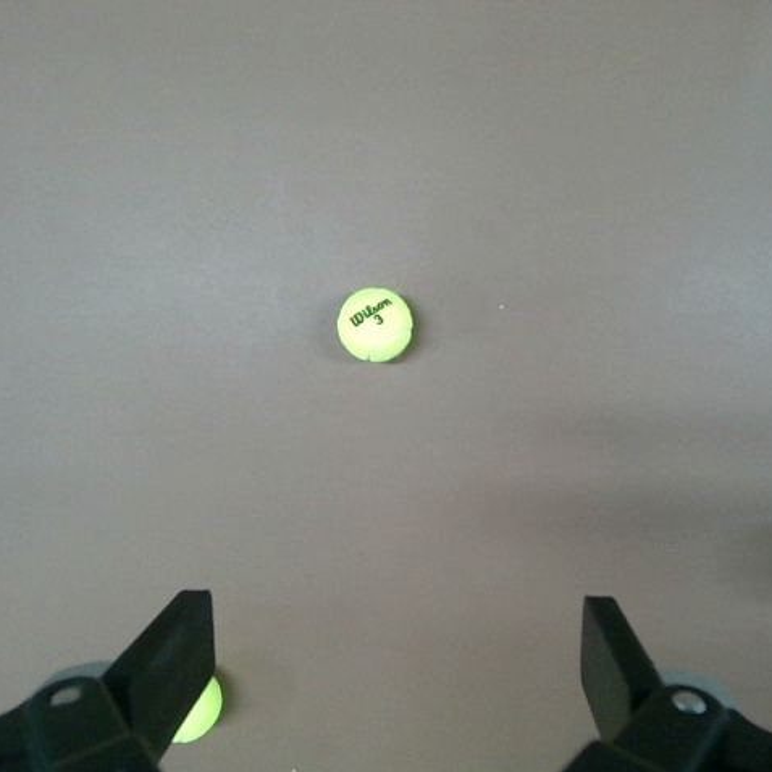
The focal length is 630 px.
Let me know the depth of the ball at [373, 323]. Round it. Roughly 55 centimeters from the viewpoint.
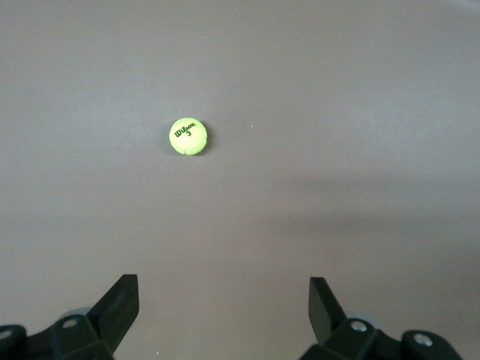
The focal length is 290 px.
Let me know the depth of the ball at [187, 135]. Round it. Roughly 51 centimeters from the viewpoint.
